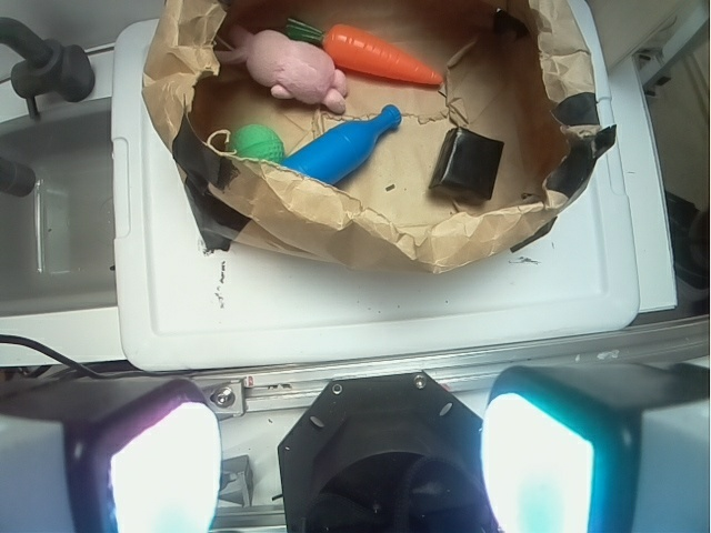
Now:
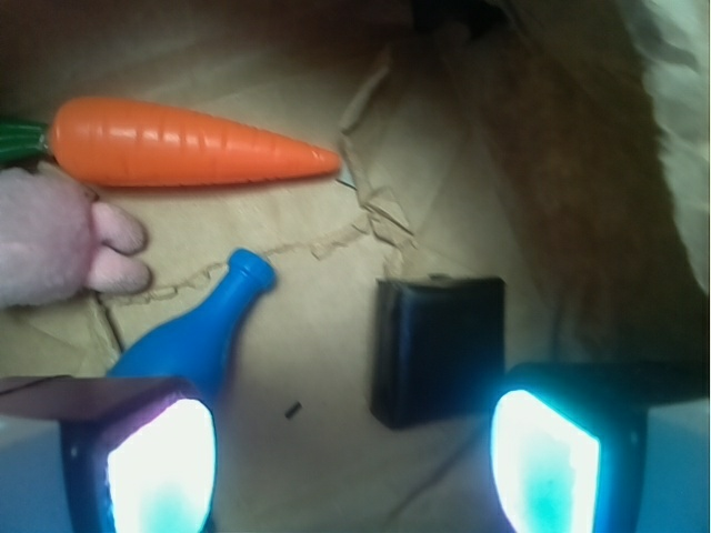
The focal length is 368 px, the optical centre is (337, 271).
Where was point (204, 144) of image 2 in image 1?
[388, 57]
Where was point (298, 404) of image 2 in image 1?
[393, 185]
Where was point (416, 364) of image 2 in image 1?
[455, 159]
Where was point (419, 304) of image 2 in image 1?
[463, 136]
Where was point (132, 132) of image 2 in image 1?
[362, 44]
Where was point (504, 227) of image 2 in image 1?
[514, 132]
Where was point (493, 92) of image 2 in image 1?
[522, 66]
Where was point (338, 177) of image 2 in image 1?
[439, 89]
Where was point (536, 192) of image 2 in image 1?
[533, 117]
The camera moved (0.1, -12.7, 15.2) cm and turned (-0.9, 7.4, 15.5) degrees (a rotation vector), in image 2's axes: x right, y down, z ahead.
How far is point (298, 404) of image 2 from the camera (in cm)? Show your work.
In image 1: (393, 185)
Lens distortion: small
Corrected for the turn = (393, 185) rotated by (0.9, -7.4, -15.5) degrees = (320, 174)
Shift in y = 174 - 404 = -230 px
Pixels from centre = 174 - 271 = -97 px
Depth = (focal length * move down - pixels from centre * move ahead) / shift = (368 * (-12.7) - (-97) * 15.2) / (-230) = (-4673.6 - (-1474.4)) / (-230) = -3199.2 / (-230) = 13.9 cm
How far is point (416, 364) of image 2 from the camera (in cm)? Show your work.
In image 1: (455, 159)
Lens distortion: small
Corrected for the turn = (455, 159) rotated by (0.9, -7.4, -15.5) degrees = (372, 135)
Shift in y = 135 - 364 = -229 px
Pixels from centre = 135 - 271 = -136 px
Depth = (focal length * move down - pixels from centre * move ahead) / shift = (368 * (-12.7) - (-136) * 15.2) / (-229) = (-4673.6 - (-2067.2)) / (-229) = -2606.4 / (-229) = 11.4 cm
